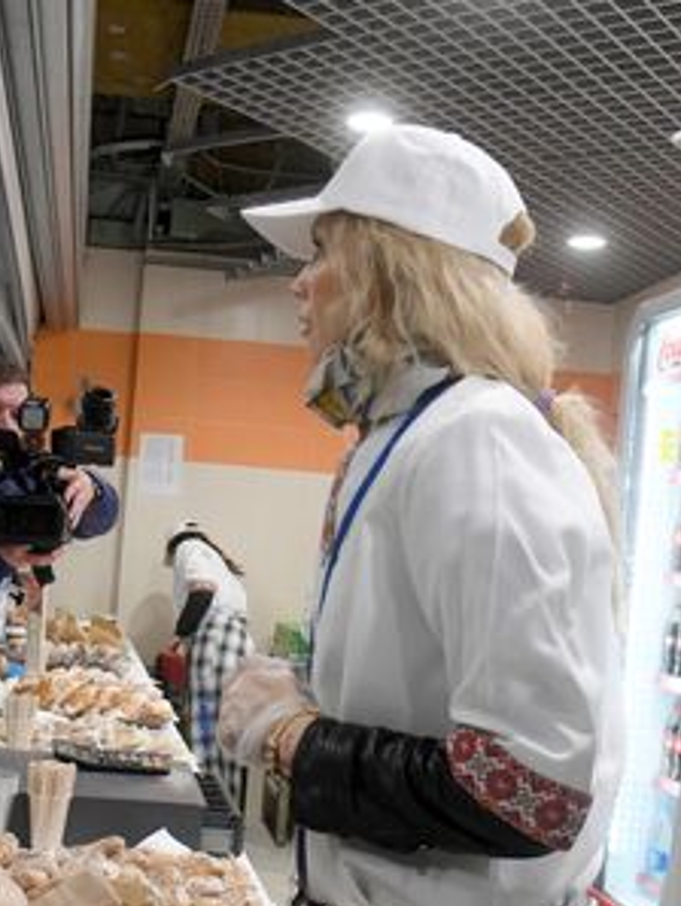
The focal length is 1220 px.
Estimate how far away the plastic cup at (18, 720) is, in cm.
255.1
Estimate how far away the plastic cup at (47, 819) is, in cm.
180.4
